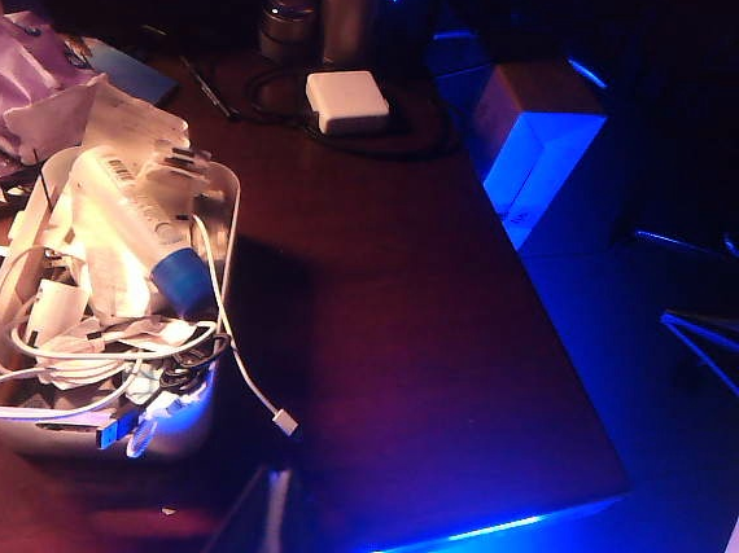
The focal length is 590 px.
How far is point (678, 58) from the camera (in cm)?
171.5
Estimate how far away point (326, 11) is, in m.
0.683
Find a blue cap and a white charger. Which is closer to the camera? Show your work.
Blue cap: pixel (182, 277), depth ≈ 42.7 cm
White charger: pixel (348, 102), depth ≈ 65.5 cm
Depths: 42.7 < 65.5
Closer to the camera: blue cap
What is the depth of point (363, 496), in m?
0.429
